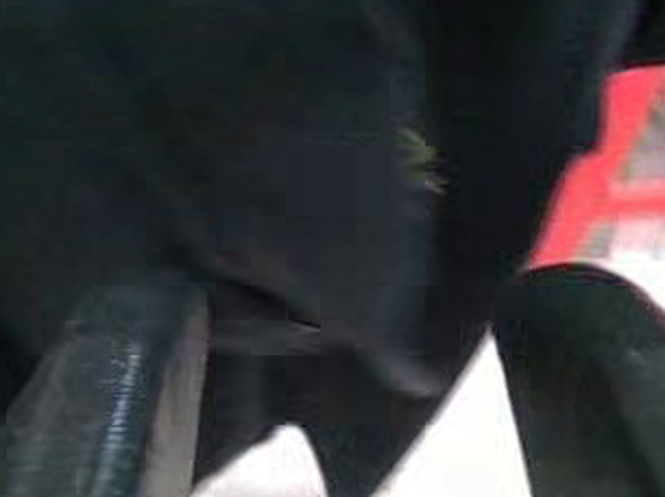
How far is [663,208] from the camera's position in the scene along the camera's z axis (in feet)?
2.93

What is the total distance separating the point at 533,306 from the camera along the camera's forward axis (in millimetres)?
91

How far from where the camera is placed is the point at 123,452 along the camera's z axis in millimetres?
60

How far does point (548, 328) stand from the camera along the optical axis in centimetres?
8.6

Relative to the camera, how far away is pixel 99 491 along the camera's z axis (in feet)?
0.19

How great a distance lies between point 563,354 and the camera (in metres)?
0.08

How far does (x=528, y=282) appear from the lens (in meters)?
0.10

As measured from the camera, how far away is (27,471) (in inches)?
2.28
